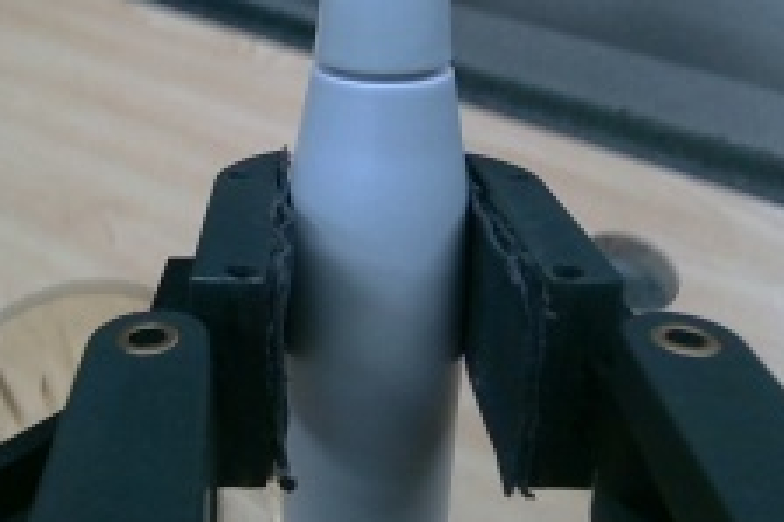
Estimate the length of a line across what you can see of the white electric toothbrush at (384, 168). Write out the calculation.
Real size ≈ 2.1 cm
Edges: (292, 166), (463, 170)
Apparent size = √((463 - 292)² + (170 - 166)²) = 171 px
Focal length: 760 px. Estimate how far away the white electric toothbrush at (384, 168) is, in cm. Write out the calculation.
Depth = focal length · real size / apparent size = 760 · 2.1 / 171 = 9.3 cm
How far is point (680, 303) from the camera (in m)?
0.360
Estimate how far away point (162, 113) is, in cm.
45.2
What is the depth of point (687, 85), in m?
1.408
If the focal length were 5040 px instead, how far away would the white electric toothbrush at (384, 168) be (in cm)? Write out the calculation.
Depth = focal length · real size / apparent size = 5040 · 2.1 / 171 = 61.9 cm
